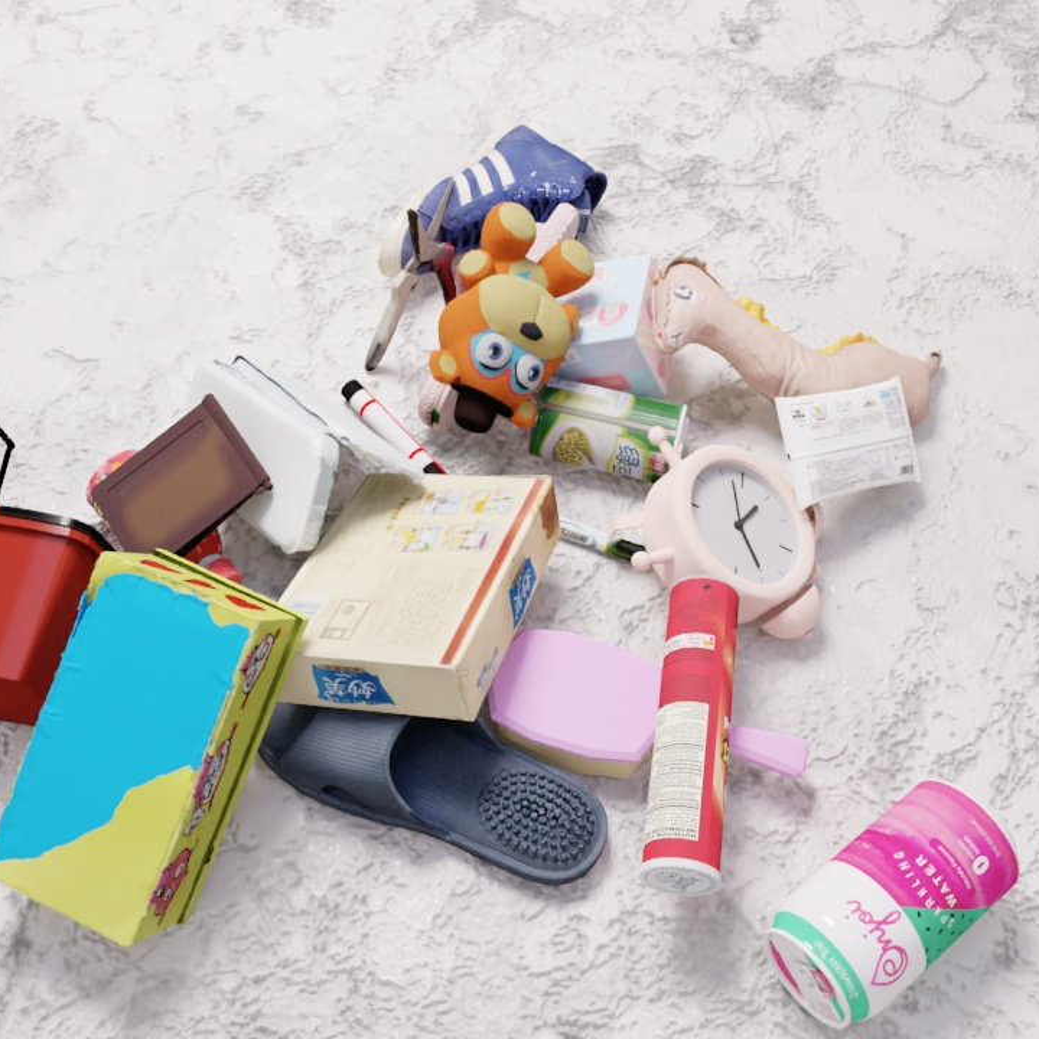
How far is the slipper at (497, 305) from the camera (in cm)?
112.2
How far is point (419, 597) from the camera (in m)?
0.909
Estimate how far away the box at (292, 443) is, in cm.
100.5
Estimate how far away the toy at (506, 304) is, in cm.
102.5
